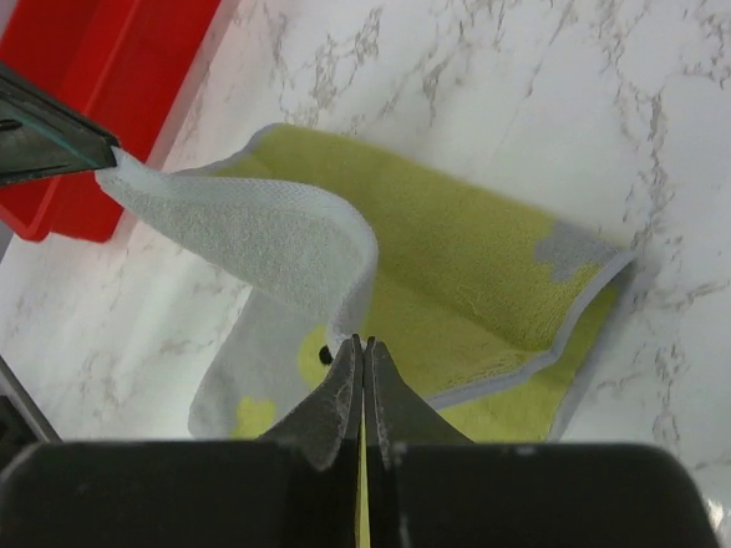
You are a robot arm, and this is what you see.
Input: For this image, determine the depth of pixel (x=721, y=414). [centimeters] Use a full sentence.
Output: Pixel (x=721, y=414) appears at a camera distance of 22.0 cm.
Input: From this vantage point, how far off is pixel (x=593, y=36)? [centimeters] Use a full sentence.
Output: Relative to the camera, pixel (x=593, y=36) sits at a depth of 29.6 cm.
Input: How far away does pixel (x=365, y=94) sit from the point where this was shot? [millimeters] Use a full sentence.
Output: Seen from the camera, pixel (x=365, y=94) lies at a depth of 381 mm.
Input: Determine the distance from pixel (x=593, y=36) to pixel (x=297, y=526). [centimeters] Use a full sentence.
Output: The vector from pixel (x=593, y=36) to pixel (x=297, y=526) has a length of 33.8 cm.
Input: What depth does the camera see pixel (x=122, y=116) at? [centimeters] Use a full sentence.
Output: The camera sees pixel (x=122, y=116) at a depth of 47.3 cm.
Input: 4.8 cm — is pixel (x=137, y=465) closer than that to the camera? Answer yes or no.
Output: yes
